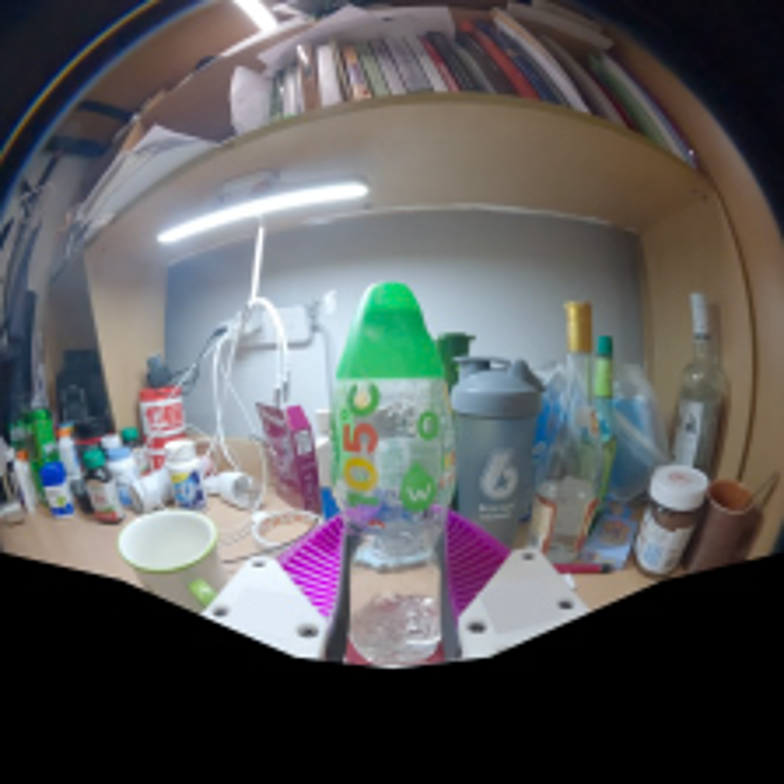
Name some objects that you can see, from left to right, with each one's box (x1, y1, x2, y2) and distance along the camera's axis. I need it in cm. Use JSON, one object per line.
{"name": "white mug", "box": [119, 508, 228, 612], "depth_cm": 19.9}
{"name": "white LED light", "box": [158, 182, 368, 245], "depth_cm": 27.6}
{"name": "purple box", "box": [256, 402, 322, 514], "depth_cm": 38.6}
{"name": "gray shaker bottle", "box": [452, 357, 542, 546], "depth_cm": 25.8}
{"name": "clear glass bottle", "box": [532, 301, 606, 564], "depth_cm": 25.3}

